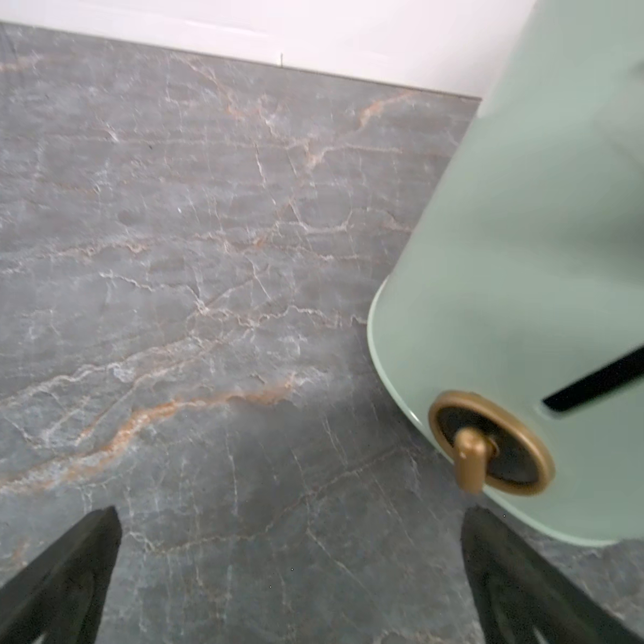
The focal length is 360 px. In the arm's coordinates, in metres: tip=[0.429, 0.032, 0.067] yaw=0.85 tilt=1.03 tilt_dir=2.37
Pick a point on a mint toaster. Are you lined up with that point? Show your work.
Mint toaster: at (623, 279)
Going straight down, the gripper lands at: (281, 540)
Offset right in the picture ≈ 0.057 m
Offset up in the picture ≈ 0.035 m
Picture right, in the arm's axes = (cos(yaw), sin(yaw)) = (cos(0.85), sin(0.85)) = (0.660, 0.751)
Picture up, in the arm's axes = (-sin(yaw), cos(yaw)) = (-0.751, 0.660)
Move = offset right · picture right + offset up · picture up = 0.057 · (0.660, 0.751) + 0.035 · (-0.751, 0.660) = (0.011, 0.066) m
New position = tip + move = (0.429, 0.032) + (0.011, 0.066) = (0.440, 0.098) m
Distance to move = √(0.011² + 0.066²) = 0.067 m
Lined up (within 0.02 m)? 0.067 ≥ 0.02, so no
